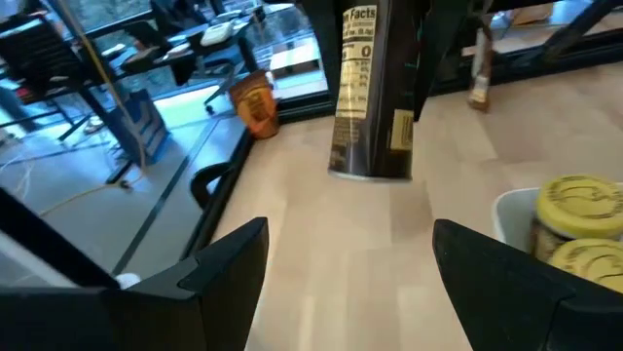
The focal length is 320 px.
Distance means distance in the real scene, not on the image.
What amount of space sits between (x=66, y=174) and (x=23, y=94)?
123.6 centimetres

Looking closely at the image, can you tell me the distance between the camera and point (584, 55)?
1.609 feet

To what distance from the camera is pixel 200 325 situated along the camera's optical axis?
0.059 meters

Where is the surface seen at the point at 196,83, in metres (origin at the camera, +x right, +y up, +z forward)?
(-1.134, 0.913, 3.008)

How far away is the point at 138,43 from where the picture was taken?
2.090 metres

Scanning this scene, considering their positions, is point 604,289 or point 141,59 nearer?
point 604,289

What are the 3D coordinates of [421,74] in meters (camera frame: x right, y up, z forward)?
(0.056, 0.055, 0.165)

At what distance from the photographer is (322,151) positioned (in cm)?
51.6

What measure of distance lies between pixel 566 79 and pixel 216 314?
0.613m

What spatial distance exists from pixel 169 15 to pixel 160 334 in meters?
3.059

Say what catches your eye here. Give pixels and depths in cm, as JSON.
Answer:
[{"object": "held jar", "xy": [375, 97], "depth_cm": 16.0}]

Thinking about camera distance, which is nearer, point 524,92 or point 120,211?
point 524,92

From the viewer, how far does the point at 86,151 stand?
321.5 cm

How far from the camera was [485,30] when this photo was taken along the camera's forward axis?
0.436m

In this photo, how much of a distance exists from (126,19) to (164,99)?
0.770 metres

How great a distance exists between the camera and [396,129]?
16.2 cm

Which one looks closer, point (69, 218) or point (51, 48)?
point (51, 48)

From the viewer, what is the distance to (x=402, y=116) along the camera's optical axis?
162mm
